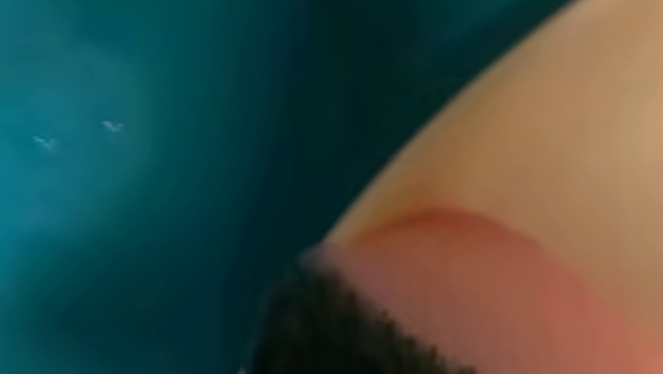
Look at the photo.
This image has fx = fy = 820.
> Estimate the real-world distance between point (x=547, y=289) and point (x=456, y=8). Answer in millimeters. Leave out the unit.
32
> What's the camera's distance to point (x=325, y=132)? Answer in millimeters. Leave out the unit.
94
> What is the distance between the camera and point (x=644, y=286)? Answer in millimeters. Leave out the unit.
93
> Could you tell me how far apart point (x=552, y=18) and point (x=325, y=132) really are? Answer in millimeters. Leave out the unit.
27
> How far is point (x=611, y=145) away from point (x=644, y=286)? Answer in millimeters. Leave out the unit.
16
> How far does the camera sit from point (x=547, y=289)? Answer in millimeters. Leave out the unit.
92
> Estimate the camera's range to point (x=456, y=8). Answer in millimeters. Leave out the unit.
92
